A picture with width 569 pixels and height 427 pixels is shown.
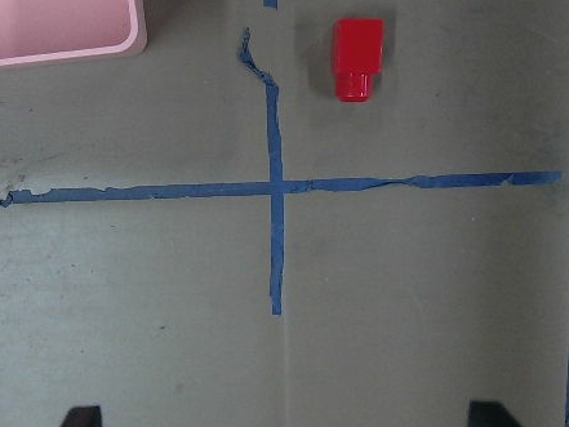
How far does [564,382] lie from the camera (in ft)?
1.677

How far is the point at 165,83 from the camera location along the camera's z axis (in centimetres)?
44.7

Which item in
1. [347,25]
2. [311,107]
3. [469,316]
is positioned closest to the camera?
[347,25]

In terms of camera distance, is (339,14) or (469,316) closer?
(339,14)

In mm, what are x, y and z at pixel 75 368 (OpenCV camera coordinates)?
(-170, 126, 479)

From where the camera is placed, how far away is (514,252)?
49.0cm

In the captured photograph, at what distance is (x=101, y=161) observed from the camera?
453 mm

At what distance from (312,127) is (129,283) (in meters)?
0.189

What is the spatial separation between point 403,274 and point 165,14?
271 mm

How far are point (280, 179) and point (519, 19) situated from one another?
21.4 cm

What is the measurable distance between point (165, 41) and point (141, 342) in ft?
0.779

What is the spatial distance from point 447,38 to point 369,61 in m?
0.074

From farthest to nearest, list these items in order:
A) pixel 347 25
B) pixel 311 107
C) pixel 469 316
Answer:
1. pixel 469 316
2. pixel 311 107
3. pixel 347 25

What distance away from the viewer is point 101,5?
0.431 m

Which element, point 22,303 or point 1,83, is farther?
point 22,303

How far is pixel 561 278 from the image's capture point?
1.627 ft

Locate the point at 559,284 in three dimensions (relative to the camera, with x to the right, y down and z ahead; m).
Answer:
(0.218, 0.056, 0.497)

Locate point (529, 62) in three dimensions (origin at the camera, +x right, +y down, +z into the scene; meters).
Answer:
(0.184, -0.114, 0.466)

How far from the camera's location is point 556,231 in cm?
48.9

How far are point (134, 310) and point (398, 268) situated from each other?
0.212m

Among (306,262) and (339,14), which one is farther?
(306,262)

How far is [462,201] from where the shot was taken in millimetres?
480

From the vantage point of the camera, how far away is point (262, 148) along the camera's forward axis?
0.461m
